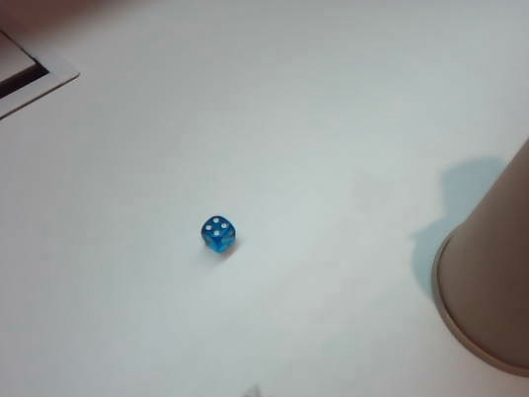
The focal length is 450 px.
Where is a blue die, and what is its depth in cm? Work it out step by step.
Pixel: (218, 231)
Endpoints: (206, 221), (230, 245)
Apparent span = √((230 - 206)² + (245 - 221)²) = 34 px
Real span ≈ 1.5 cm
Depth = focal length · real span / apparent span = 450 · 1.5 / 34 = 19.9 cm
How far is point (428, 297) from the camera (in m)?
0.20
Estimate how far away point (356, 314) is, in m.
0.19
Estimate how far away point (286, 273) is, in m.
0.20
